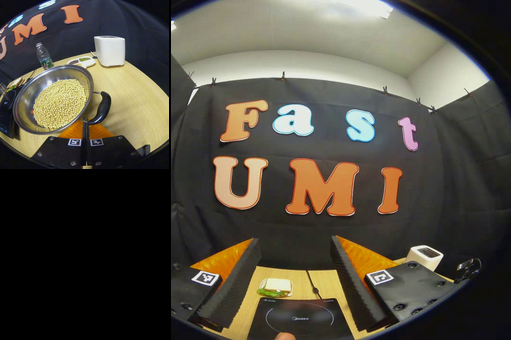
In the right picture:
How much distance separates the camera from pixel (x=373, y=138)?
87.0 cm
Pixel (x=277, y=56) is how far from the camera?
129.0 cm
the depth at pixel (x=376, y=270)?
8.4 cm
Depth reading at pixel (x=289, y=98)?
81.0 cm
